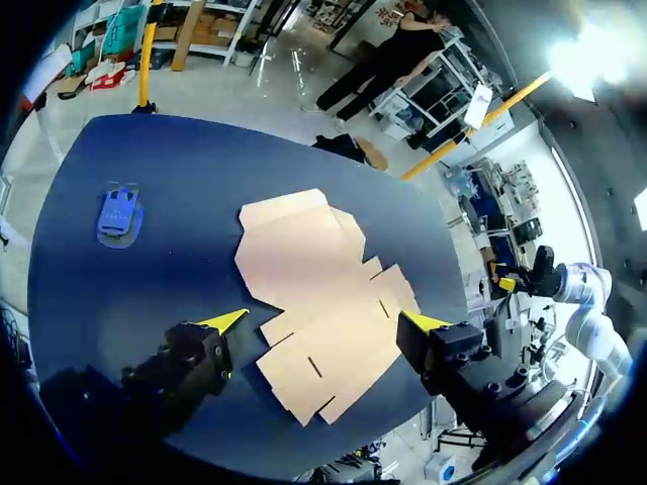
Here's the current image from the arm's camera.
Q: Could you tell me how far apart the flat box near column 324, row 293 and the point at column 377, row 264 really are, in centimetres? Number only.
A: 15.5
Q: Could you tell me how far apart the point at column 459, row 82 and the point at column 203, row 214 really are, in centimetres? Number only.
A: 365.4
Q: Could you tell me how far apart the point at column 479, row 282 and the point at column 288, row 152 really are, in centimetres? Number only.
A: 237.6
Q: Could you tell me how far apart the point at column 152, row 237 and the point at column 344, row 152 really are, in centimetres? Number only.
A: 169.2
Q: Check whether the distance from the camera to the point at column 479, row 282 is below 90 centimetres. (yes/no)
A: no
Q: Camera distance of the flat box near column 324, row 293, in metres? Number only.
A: 0.353
